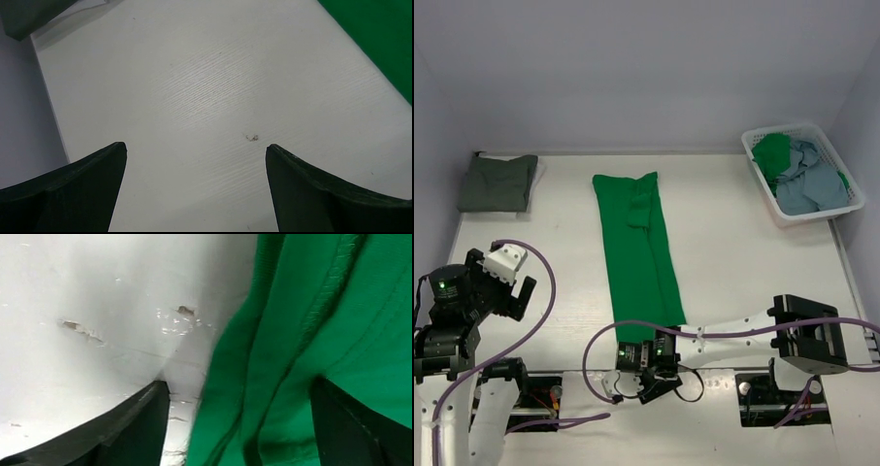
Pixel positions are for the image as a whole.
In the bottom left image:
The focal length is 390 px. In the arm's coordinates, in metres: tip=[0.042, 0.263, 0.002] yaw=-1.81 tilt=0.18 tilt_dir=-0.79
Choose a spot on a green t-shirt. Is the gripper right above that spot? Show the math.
Green t-shirt: pixel (399, 294)
Going straight down, the gripper lands at: (238, 386)
Gap right in the picture ~ 0.049 m
Gap up in the picture ~ 0.045 m
Picture right, in the arm's axes = (cos(yaw), sin(yaw)) = (cos(-1.81), sin(-1.81)) = (-0.237, -0.972)
Picture up, in the arm's axes = (-sin(yaw), cos(yaw)) = (0.972, -0.237)
Move = gap right * picture right + gap up * picture up = 0.049 * (-0.237, -0.972) + 0.045 * (0.972, -0.237) = (0.032, -0.058) m
Goal = tip + move = (0.042, 0.263) + (0.032, -0.058) = (0.074, 0.205) m
Length of the move = sqrt(0.032**2 + (-0.058)**2) = 0.066 m
Lined up (within 0.02 m)? 0.066 >= 0.02, so no
